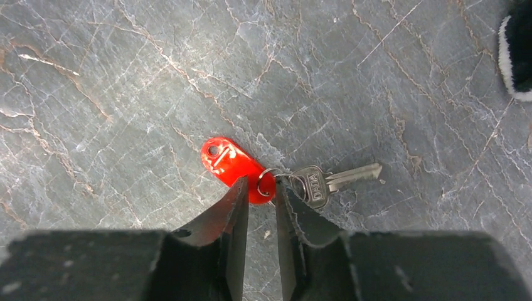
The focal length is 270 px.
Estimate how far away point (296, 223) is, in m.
0.08
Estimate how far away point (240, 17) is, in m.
0.14
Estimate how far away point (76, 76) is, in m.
0.15
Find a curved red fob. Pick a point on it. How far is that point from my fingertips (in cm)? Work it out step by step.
Where the fingertips would meet: at (261, 182), depth ~ 15.0 cm
Curved red fob: at (228, 162), depth ~ 15.2 cm
Forward = object depth - fingertip depth = 15.2 - 15.0 = 0.2 cm
Right of the fingertips ~ -1.9 cm
Down from the fingertips ~ -1.0 cm
Total distance = sqrt(forward**2 + right**2 + down**2) = sqrt(0.2**2 + (-1.9)**2 + (-1.0)**2) = 2.2 cm
